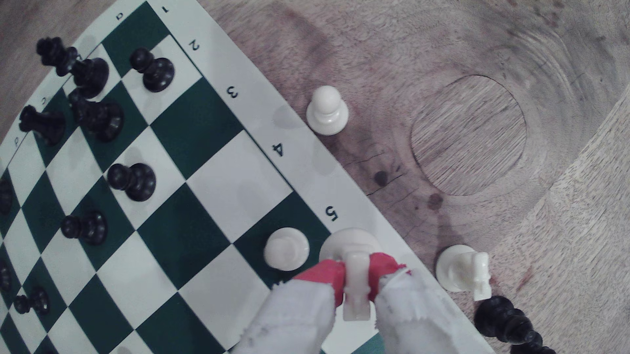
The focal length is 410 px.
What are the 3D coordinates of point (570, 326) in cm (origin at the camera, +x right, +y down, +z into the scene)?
(13.1, 7.8, 17.0)

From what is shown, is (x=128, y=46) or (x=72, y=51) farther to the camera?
(x=128, y=46)

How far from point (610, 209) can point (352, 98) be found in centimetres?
16.0

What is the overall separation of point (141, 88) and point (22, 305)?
150 millimetres

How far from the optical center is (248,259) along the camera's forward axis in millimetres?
177

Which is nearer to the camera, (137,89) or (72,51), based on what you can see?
(72,51)

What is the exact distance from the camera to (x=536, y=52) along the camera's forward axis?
18.7 cm

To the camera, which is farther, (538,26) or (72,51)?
(538,26)

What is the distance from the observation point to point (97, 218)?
0.572ft

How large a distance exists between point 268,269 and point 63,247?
12.5 centimetres

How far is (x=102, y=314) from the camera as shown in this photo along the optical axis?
0.175 meters

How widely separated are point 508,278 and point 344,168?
0.096 metres

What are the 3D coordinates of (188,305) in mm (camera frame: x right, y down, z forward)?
(-68, 58, 175)

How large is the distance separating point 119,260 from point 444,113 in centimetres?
17.7

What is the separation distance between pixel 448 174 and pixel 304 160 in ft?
0.217

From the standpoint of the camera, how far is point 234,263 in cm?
17.7

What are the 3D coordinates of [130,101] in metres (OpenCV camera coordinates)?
(-0.107, -0.045, 0.187)

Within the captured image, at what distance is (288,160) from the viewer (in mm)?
182

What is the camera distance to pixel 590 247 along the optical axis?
0.174m

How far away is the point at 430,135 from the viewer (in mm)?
182

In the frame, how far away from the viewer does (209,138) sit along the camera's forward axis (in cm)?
18.4
